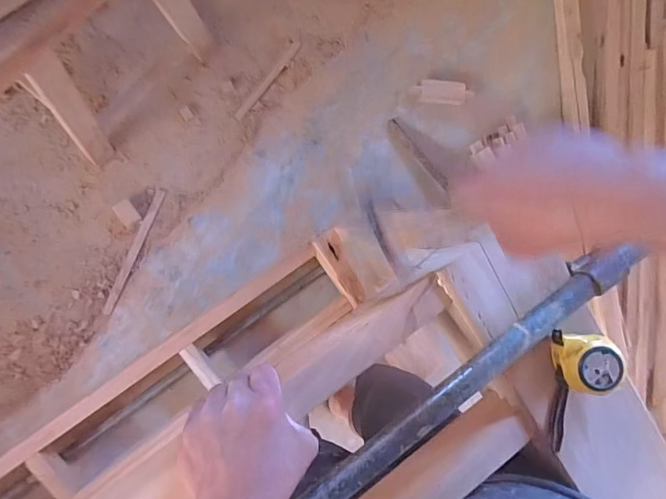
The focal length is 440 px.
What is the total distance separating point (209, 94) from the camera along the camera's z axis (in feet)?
3.873

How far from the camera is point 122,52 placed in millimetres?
1150

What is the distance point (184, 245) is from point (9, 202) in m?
0.452

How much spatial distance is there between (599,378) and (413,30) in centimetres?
108.2

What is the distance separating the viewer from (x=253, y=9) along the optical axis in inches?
48.59

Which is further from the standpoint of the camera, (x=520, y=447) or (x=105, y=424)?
(x=105, y=424)

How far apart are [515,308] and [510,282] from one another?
26 mm

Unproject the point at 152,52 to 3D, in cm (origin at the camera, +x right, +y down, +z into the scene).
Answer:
(-47.8, -52.2, 115.3)

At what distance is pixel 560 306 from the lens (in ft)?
1.310

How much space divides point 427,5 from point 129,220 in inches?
39.54

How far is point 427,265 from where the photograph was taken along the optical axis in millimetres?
421

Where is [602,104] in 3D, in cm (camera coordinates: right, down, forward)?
(80.9, -43.6, 130.7)

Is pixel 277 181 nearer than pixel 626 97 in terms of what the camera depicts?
Yes

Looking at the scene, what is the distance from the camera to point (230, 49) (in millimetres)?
1213

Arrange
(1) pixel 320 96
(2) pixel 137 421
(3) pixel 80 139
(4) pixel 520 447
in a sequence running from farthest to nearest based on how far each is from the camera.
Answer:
(1) pixel 320 96, (2) pixel 137 421, (3) pixel 80 139, (4) pixel 520 447

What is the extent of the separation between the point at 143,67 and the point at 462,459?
117.6 cm

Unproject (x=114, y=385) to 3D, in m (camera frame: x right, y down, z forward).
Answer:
(-0.520, 0.323, 1.037)

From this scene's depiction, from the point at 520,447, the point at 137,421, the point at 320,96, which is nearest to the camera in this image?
the point at 520,447

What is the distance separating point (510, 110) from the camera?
4.319ft

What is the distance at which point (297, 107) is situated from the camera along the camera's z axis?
1.227 m

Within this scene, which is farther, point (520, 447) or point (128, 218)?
point (128, 218)

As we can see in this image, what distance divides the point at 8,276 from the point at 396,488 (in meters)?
1.131

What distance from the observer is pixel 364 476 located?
0.367m
